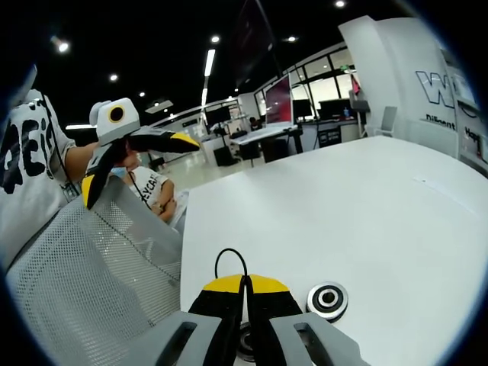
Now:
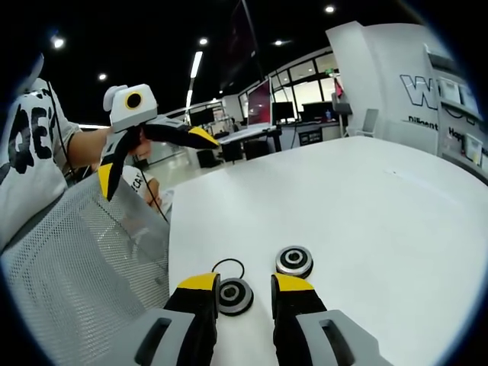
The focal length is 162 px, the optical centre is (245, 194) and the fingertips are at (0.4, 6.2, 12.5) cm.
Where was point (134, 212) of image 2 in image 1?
[137, 222]
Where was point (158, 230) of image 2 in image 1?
[165, 239]
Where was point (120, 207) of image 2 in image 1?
[123, 218]
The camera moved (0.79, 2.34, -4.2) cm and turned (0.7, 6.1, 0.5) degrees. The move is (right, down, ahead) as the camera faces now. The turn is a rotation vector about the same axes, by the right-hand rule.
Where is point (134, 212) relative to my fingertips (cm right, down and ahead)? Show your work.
In image 1: (137, 222)
Lens distortion: too large to triangulate
Depth by eye: about 26.3 cm
Right of the camera: about -21.8 cm
Down from the camera: about 3.6 cm
From the fingertips = (right, down, depth) - fingertips = (-21.8, 3.6, 26.3) - (0.4, 6.2, 12.5) = (-22.2, -2.6, 13.8) cm
Would closing now pinch that exact spot? no
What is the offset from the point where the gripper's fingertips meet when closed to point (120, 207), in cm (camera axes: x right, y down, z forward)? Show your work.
In image 1: (123, 218)
Lens distortion: too large to triangulate
Depth by eye: about 23.5 cm
Right of the camera: about -23.1 cm
Down from the camera: about 2.4 cm
From the fingertips = (right, down, depth) - fingertips = (-23.1, 2.4, 23.5) - (0.4, 6.2, 12.5) = (-23.5, -3.8, 11.0) cm
Would closing now pinch that exact spot? no
